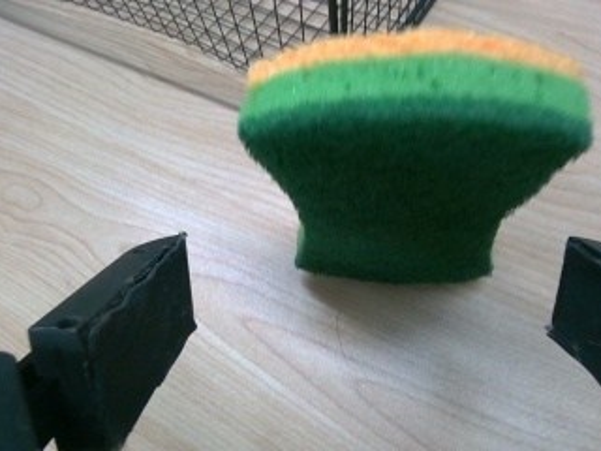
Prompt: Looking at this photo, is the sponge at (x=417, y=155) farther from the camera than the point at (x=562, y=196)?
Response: Nope.

